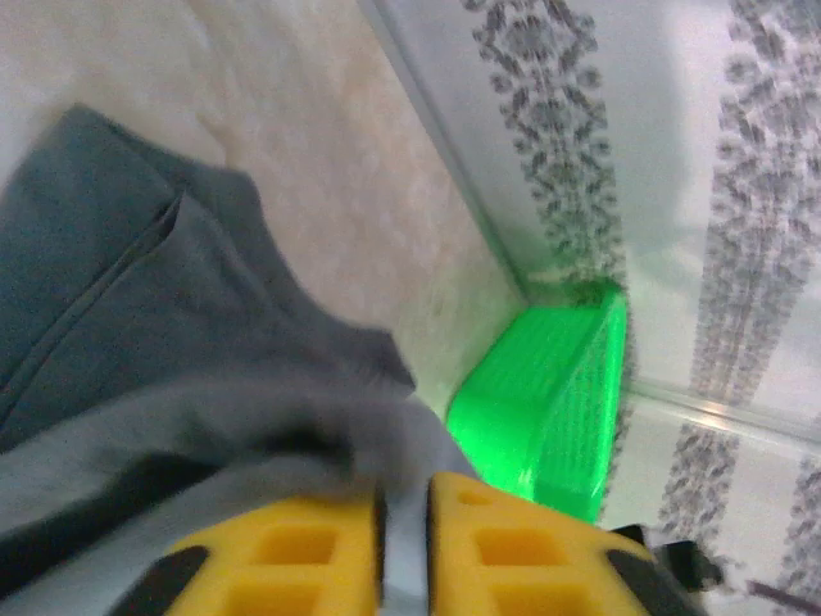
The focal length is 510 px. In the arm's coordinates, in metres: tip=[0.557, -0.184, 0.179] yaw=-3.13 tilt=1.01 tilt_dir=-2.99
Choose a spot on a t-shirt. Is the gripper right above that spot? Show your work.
T-shirt: at (154, 295)
Going straight down, the gripper lands at: (30, 332)
Error right in the picture: about 0.045 m
Error up in the picture: about 0.001 m
Picture right, in the arm's axes = (cos(yaw), sin(yaw)) = (cos(-3.13), sin(-3.13)) = (-1.000, -0.012)
Picture up, in the arm's axes = (-sin(yaw), cos(yaw)) = (0.012, -1.000)
Move = error right * picture right + error up * picture up = 0.045 * (-1.000, -0.012) + 0.001 * (0.012, -1.000) = (-0.045, -0.002) m
Goal = tip + move = (0.557, -0.184) + (-0.045, -0.002) = (0.512, -0.186) m
Length of the move = sqrt((-0.045)^2 + (-0.002)^2) = 0.045 m
Lined up (within 0.02 m)? 0.045 >= 0.02, so no
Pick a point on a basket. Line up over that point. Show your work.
Basket: at (552, 398)
Going straight down, the gripper lands at: (30, 332)
Error right in the picture: about 0.297 m
Error up in the picture: about -0.133 m
Picture right, in the arm's axes = (cos(yaw), sin(yaw)) = (cos(-3.13), sin(-3.13)) = (-1.000, -0.012)
Picture up, in the arm's axes = (-sin(yaw), cos(yaw)) = (0.012, -1.000)
Move = error right * picture right + error up * picture up = 0.297 * (-1.000, -0.012) + (-0.133) * (0.012, -1.000) = (-0.299, 0.129) m
Goal = tip + move = (0.557, -0.184) + (-0.299, 0.129) = (0.258, -0.055) m
Length of the move = sqrt((-0.299)^2 + 0.129^2) = 0.326 m
Already lined up (within 0.02 m)? 0.326 >= 0.02, so no
